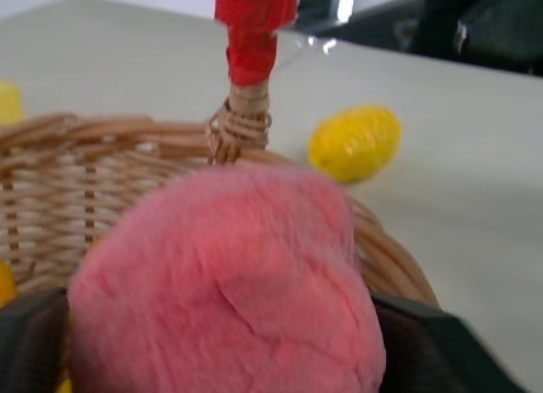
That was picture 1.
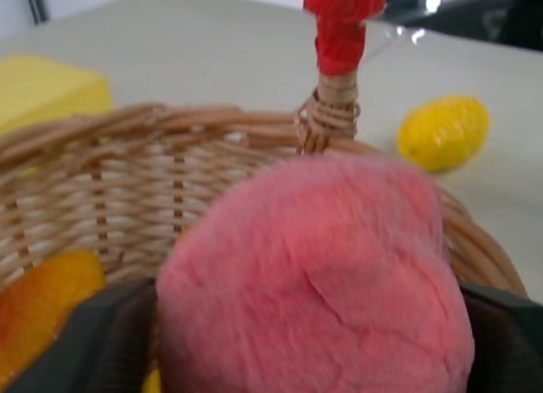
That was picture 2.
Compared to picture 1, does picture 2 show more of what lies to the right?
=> no
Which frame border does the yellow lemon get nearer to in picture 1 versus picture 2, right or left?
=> left
